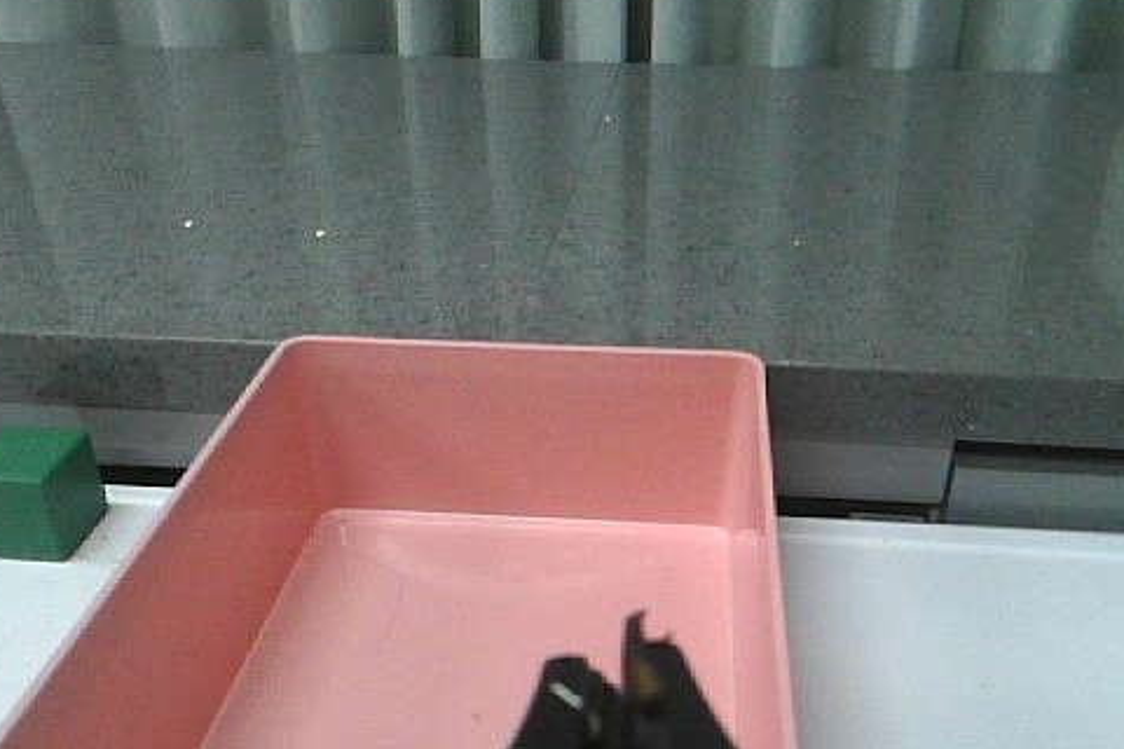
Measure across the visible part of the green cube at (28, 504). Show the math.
Real span: about 6.9 cm
Endpoints: (28, 427), (28, 560)
Apparent span = 560 - 427 = 133 px
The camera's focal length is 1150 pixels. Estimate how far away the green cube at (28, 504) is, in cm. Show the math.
Depth = focal length * real span / apparent span = 1150 * 6.9 / 133 = 59.7 cm
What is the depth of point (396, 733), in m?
0.48
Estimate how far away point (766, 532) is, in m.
0.44
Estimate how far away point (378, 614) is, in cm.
54.6
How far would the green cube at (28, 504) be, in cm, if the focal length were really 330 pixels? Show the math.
Depth = focal length * real span / apparent span = 330 * 6.9 / 133 = 17.1 cm
